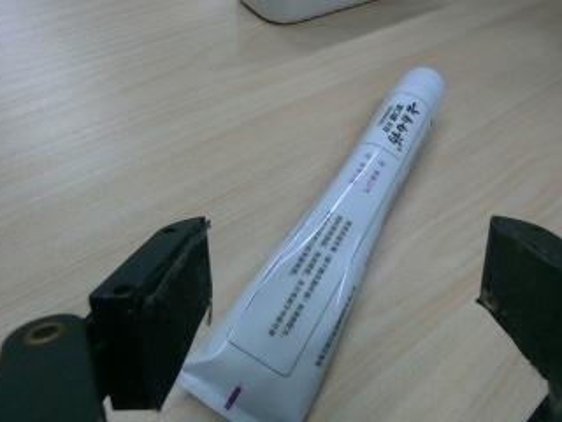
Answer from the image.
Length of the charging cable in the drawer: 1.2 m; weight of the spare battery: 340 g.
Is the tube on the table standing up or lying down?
The tube is lying down on the table.
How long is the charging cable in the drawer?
The charging cable is 1.2 m long.
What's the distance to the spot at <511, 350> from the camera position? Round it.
14 centimetres
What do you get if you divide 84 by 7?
84 divided by 7 is 12.
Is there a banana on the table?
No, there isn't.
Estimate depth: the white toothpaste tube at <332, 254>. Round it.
15 centimetres
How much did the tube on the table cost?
I can't tell its price from the photo.
